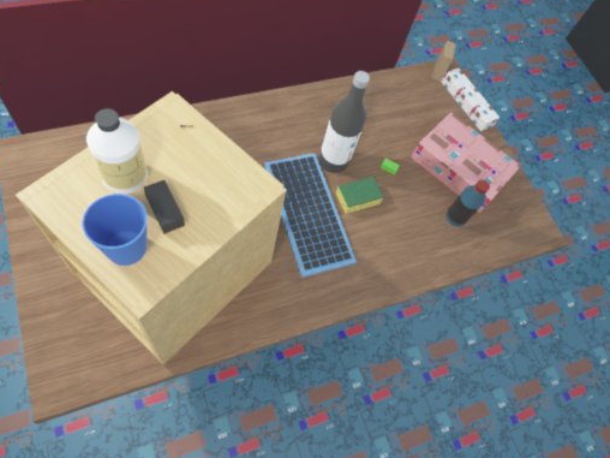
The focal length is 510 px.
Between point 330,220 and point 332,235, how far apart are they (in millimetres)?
37

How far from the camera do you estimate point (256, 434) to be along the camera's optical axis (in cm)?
180.3

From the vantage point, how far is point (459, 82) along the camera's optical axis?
4.647 feet

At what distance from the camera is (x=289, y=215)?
3.872 feet

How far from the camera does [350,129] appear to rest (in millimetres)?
1109

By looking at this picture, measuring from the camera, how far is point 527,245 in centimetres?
125.4

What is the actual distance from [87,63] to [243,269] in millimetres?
805

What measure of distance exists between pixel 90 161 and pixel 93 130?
0.403 feet

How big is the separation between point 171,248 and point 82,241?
0.424ft

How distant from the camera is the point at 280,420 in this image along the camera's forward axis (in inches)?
72.24

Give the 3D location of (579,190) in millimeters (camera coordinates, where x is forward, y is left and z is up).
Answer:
(2486, -1352, 190)

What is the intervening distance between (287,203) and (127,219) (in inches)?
19.26

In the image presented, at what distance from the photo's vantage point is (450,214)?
1231 mm

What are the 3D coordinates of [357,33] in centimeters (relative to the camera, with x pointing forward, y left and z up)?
(164.3, -16.9, 63.3)

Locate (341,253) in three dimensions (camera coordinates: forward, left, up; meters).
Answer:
(1.160, -0.083, -0.054)

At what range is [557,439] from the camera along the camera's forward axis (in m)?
1.937

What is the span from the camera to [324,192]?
4.003ft

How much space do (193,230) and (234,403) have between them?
3.967 feet
